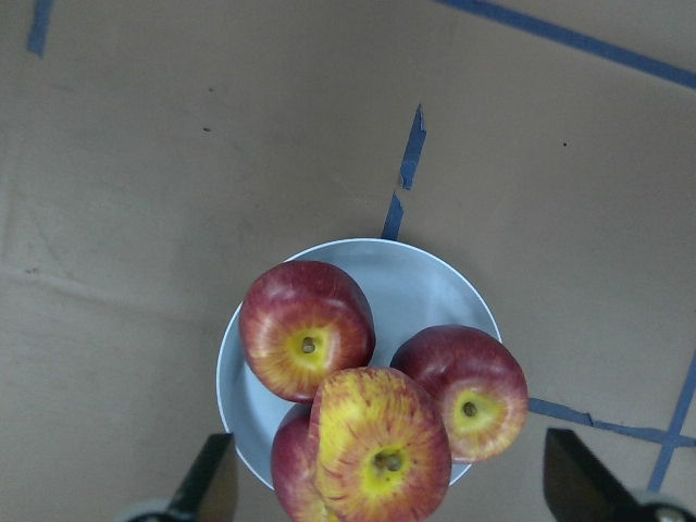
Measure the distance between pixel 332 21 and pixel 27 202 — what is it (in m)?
0.22

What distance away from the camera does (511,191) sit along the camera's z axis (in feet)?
1.07

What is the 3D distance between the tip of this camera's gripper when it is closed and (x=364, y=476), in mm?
60

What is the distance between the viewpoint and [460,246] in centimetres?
33.0

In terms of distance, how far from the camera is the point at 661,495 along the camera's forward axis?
36.6 centimetres

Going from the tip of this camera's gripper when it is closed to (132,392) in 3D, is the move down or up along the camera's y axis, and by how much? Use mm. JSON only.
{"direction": "down", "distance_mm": 27}

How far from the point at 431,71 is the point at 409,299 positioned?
0.473ft

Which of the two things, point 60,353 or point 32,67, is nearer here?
point 32,67

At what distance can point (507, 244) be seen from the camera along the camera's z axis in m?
0.33

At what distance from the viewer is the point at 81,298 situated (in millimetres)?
319

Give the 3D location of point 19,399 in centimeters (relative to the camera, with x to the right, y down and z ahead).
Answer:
(-21.4, 8.9, 32.5)

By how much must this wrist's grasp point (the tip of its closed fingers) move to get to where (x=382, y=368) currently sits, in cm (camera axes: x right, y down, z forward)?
(0.3, -0.9, 7.5)

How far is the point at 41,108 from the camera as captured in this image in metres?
0.30

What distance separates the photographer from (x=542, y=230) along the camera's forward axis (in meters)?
0.33

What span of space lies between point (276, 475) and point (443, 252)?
6.65 inches

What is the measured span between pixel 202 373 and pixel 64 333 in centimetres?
9.1

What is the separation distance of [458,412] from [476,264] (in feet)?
0.34

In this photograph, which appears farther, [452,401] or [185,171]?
[185,171]

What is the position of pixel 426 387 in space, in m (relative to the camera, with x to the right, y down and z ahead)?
(0.042, 0.067, 0.271)

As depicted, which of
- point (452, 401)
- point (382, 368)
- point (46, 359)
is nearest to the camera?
point (382, 368)

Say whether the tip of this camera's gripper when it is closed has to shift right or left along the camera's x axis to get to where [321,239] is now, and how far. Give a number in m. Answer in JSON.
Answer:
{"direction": "left", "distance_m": 0.030}

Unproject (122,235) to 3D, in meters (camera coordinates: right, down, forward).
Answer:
(-0.142, -0.017, 0.316)

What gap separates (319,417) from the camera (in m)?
0.22

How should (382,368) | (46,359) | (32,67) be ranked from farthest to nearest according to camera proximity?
(46,359), (32,67), (382,368)

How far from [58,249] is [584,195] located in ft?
1.11

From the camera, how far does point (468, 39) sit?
12.30 inches

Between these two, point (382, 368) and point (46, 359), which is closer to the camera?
point (382, 368)
